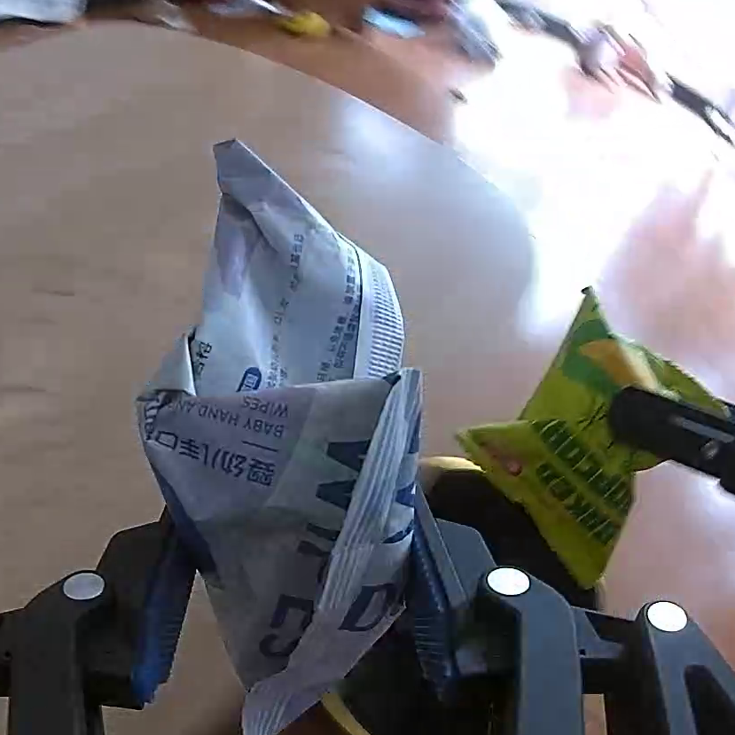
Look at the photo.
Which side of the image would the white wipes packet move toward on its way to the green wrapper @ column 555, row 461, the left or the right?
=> right
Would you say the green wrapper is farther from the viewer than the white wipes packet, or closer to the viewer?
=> farther
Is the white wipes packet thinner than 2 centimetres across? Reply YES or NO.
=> NO
